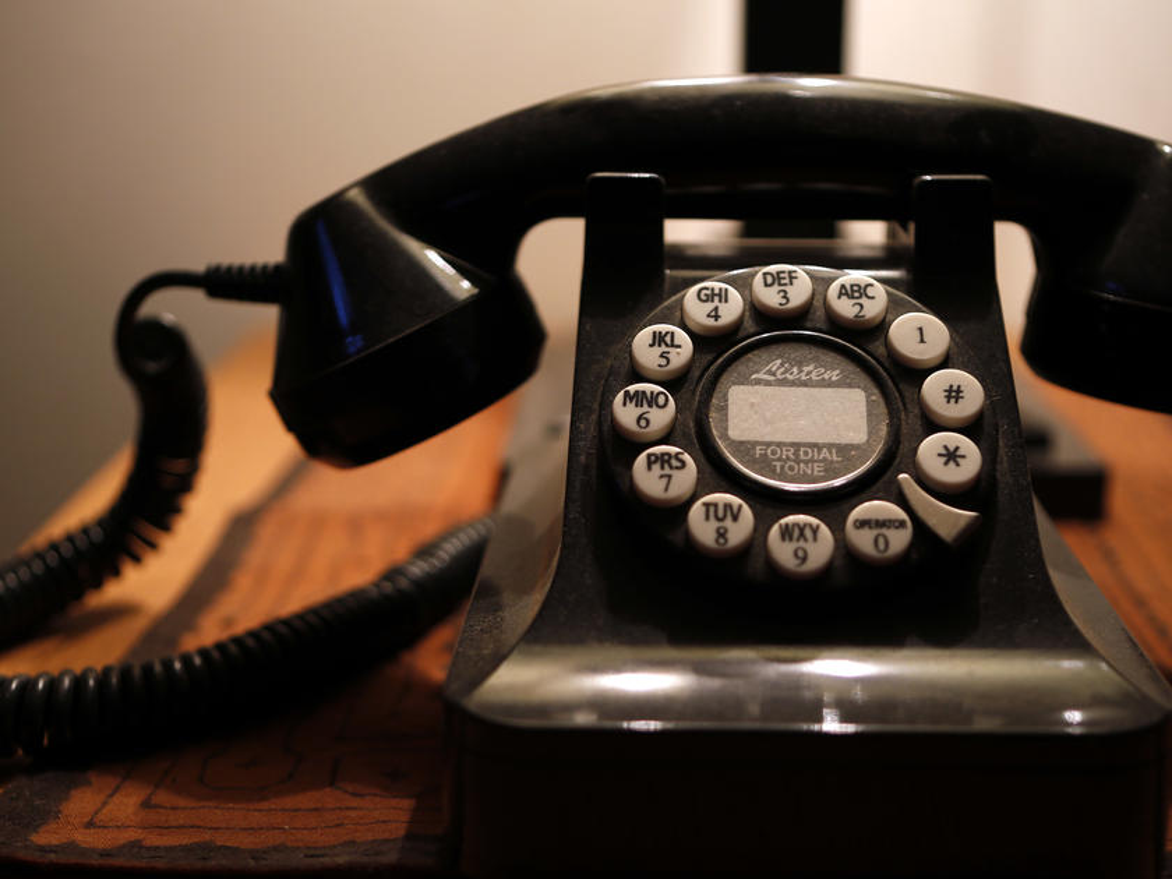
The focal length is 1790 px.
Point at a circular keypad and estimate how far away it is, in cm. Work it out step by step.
Pixel: (798, 426)
Opposite edges: (609, 387), (982, 465)
Apparent size = √((982 - 609)² + (465 - 387)²) = 381 px
Physical size ≈ 8.4 cm
Distance = focal length × physical size / apparent size = 1790 × 8.4 / 381 = 39.5 cm
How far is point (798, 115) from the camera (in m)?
0.438
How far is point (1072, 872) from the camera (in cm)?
35.1
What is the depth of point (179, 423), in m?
0.525
